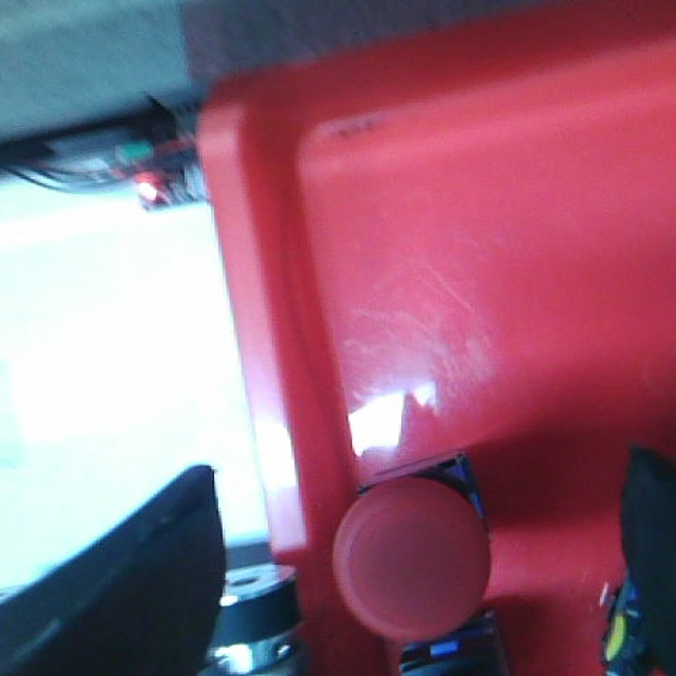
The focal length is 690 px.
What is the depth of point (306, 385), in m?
0.234
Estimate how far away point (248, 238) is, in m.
0.227
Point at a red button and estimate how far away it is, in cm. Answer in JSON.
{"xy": [413, 545], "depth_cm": 16.5}
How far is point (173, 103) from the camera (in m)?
0.240
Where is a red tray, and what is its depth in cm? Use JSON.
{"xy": [541, 240], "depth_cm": 24.5}
